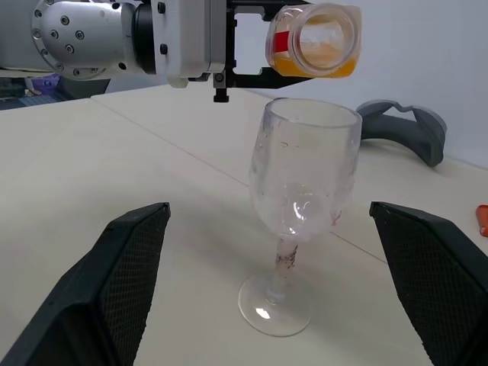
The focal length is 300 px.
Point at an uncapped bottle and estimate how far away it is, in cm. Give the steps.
Position in the image: (312, 43)
Opposite edges: (267, 39), (361, 41)
Apparent size = sqrt((361 - 267)^2 + (41 - 39)^2) = 94 px
Physical size: about 5.8 cm
Distance from the camera = focal length * physical size / apparent size = 300 * 5.8 / 94 = 18.5 cm
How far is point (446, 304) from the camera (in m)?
0.066
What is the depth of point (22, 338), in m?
0.052
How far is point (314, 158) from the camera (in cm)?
17.1
